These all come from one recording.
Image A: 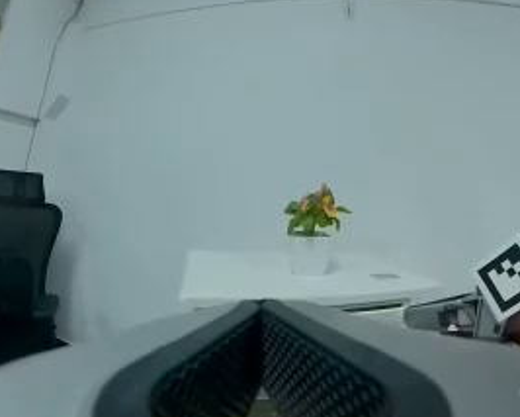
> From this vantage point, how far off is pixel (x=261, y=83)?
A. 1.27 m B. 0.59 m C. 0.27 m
A. 1.27 m
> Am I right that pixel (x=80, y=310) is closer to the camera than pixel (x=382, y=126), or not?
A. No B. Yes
A. No
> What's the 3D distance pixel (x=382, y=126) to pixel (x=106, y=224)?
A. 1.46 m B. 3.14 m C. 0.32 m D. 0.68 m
A. 1.46 m
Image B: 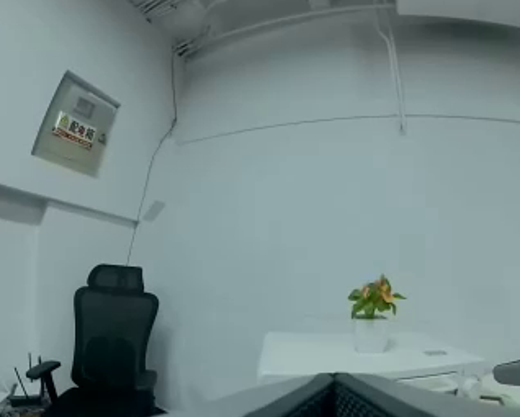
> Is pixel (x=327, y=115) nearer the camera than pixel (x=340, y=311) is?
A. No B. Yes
A. No
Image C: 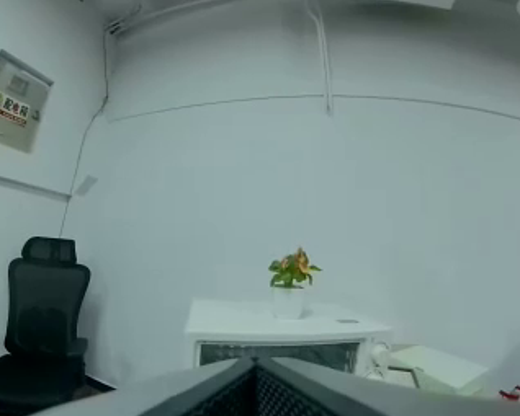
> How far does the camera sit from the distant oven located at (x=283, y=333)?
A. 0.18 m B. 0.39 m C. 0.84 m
B. 0.39 m
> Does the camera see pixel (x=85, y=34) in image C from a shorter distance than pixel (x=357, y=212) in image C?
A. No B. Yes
A. No
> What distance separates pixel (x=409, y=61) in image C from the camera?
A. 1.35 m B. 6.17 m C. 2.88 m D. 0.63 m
A. 1.35 m
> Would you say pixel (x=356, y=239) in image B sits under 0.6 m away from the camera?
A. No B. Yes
A. No
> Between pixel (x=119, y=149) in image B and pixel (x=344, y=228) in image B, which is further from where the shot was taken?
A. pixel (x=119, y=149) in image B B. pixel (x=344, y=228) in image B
A. pixel (x=119, y=149) in image B
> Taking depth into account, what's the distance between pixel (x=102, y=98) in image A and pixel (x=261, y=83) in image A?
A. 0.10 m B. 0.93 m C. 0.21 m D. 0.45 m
B. 0.93 m
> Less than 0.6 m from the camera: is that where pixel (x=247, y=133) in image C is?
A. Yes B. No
B. No
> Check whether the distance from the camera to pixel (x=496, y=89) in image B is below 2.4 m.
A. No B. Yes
B. Yes
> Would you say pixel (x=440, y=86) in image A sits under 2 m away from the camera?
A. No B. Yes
B. Yes
